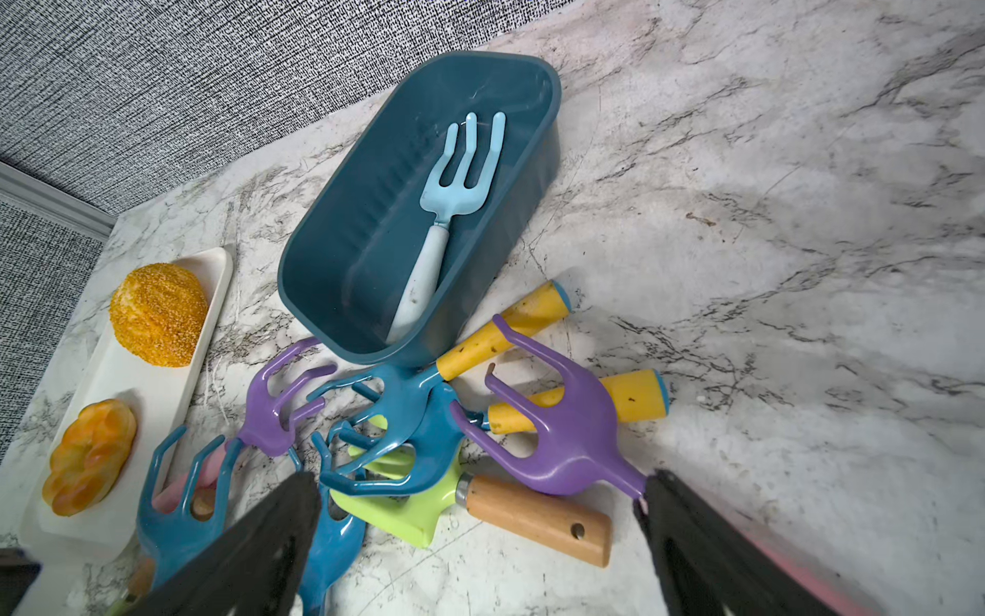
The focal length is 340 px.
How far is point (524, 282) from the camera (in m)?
0.265
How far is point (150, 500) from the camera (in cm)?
28.7
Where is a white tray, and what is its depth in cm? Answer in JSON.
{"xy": [87, 537], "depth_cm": 34.6}
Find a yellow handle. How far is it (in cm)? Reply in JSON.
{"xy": [634, 390], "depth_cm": 18.9}
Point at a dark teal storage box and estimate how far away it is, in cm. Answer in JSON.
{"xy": [357, 240], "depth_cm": 32.8}
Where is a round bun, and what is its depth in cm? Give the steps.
Pixel: (159, 306)
Edges: (113, 297), (202, 327)
Span in the image = √((202 - 113)² + (327 - 297)²) = 94 px
Physical span ≈ 10.3 cm
Distance = focal length × physical span / span in the image = 340 × 10.3 / 94 = 37.3 cm
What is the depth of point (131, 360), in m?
0.437
